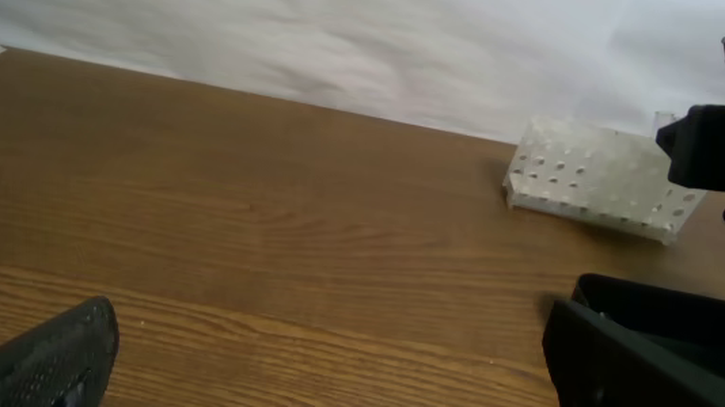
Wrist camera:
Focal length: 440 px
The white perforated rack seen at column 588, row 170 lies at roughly 17.8 inches from the camera.
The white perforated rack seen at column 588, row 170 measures 4.0 inches across.
